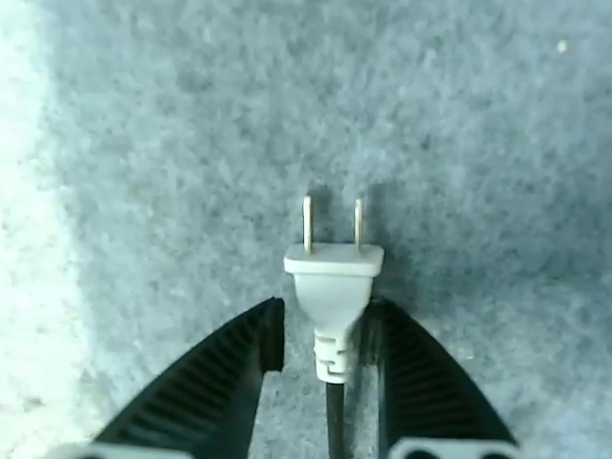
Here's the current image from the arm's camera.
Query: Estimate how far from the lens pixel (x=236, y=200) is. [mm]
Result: Approx. 124 millimetres.
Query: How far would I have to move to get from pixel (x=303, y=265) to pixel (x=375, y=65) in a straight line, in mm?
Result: Approx. 50 millimetres.
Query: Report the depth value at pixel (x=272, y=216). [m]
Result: Approx. 0.124 metres.
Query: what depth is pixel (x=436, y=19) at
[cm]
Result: Approx. 10.0 centimetres.
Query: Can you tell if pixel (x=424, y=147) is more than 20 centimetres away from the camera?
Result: Nope.
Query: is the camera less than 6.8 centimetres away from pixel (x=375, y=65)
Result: Nope.
